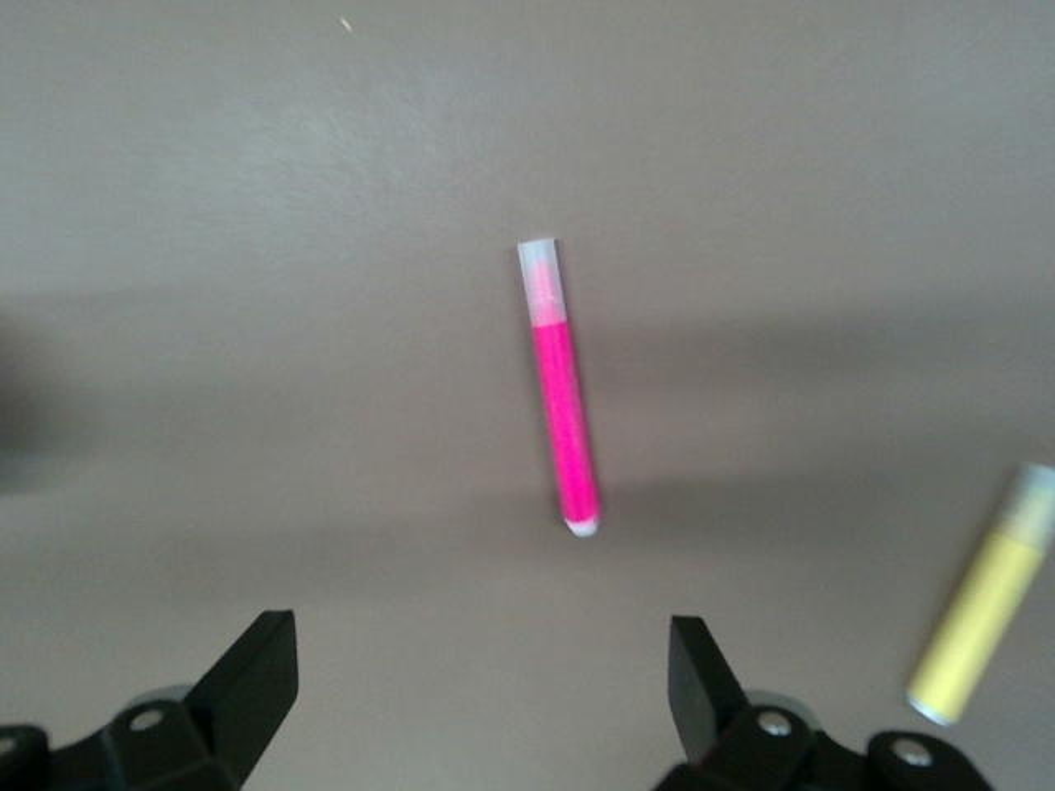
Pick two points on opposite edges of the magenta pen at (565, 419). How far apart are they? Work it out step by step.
Physical size ≈ 13.2 cm
Edge pixels: (535, 242), (585, 536)
Apparent size = √((585 − 535)² + (536 − 242)²) = 298 px
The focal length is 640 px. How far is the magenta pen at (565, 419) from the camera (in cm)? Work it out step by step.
Depth = focal length × physical size / apparent size = 640 × 13.2 / 298 = 28.3 cm
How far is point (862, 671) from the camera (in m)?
0.304
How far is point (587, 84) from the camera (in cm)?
25.2
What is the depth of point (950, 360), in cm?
26.7
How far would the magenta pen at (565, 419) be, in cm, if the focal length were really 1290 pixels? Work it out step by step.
Depth = focal length × physical size / apparent size = 1290 × 13.2 / 298 = 57.1 cm
